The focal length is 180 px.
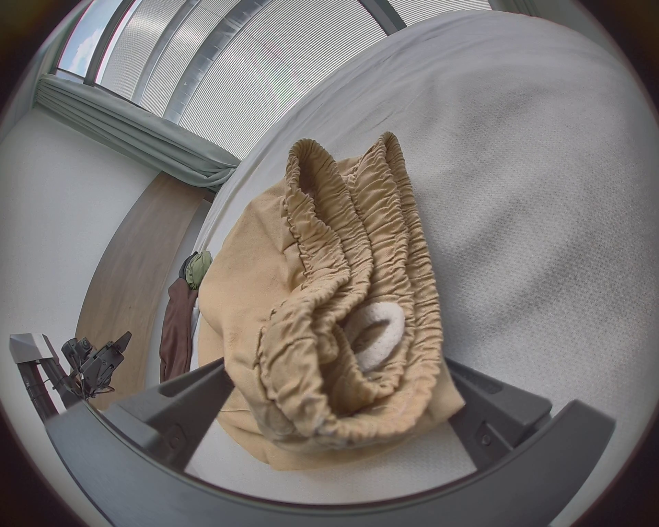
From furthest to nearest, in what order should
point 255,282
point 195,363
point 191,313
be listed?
point 191,313, point 195,363, point 255,282

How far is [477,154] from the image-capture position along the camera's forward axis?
2.94 inches

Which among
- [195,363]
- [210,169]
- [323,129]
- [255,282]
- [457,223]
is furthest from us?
[210,169]

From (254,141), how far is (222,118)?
27.1cm

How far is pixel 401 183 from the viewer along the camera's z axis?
8.4 centimetres

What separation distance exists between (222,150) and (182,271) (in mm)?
1003

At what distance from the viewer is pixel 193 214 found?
3.266 ft

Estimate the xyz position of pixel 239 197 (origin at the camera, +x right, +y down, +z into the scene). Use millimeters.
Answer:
(-256, -190, 456)

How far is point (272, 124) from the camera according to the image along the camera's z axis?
948 millimetres

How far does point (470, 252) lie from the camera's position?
6.8 centimetres

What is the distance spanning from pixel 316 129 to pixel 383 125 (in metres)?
0.176

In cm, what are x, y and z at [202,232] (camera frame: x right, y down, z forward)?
(-66.7, -16.4, 81.1)

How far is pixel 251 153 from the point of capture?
0.897 m

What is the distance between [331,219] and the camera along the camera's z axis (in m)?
0.092

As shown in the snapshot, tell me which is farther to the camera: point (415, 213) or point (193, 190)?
point (193, 190)

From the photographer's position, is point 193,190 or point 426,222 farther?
point 193,190

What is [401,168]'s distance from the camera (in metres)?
0.086

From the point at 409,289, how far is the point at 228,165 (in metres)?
1.410

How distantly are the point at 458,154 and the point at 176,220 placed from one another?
4.390 feet

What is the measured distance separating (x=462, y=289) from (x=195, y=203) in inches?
57.00

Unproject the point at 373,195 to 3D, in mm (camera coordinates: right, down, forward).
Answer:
(22, -35, 85)

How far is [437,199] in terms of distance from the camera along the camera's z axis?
0.086 meters
